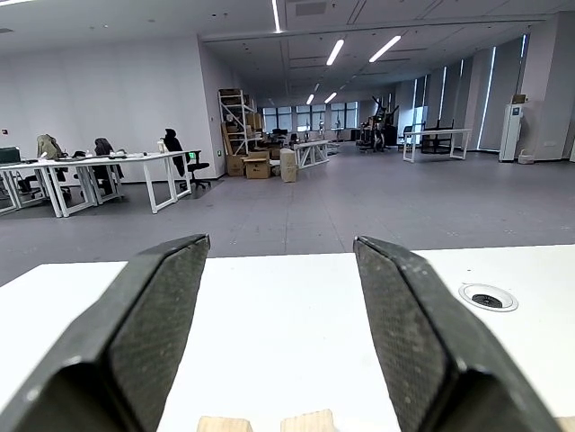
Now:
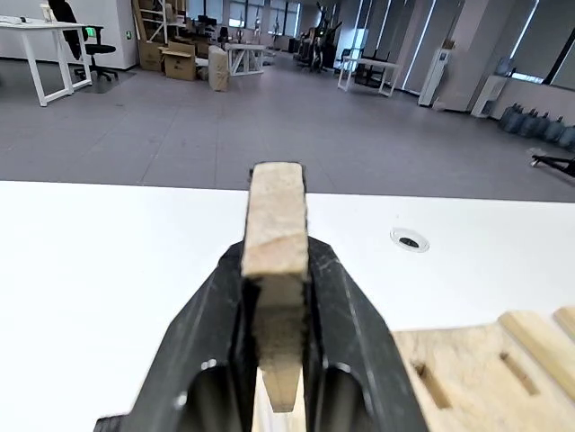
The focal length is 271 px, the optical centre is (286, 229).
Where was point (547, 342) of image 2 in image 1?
out of view
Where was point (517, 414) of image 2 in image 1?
out of view
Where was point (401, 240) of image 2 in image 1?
[475, 298]
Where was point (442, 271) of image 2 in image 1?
[543, 339]
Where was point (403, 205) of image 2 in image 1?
[476, 257]
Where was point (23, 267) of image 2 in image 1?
hidden
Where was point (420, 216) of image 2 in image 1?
[501, 268]
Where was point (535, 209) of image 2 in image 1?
out of view
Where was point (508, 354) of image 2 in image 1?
out of view
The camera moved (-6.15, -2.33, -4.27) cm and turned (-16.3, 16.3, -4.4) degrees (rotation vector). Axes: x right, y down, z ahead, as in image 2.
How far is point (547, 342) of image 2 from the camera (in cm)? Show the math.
Match in image 1: out of view, so can't triangulate
Estimated depth ≈ 27.1 cm
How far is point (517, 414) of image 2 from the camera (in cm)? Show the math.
Match in image 1: out of view, so can't triangulate
Estimated depth ≈ 20.4 cm
